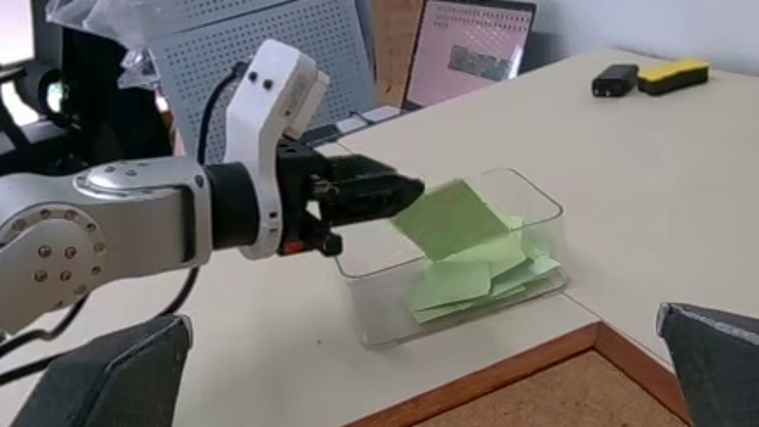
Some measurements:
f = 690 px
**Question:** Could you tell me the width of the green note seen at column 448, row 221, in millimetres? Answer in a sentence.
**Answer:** The real-world width of the green note seen at column 448, row 221 is close to 52 mm.

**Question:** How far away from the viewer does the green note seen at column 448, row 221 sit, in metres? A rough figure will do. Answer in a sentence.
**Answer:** From the lens, the green note seen at column 448, row 221 is about 0.46 m away.

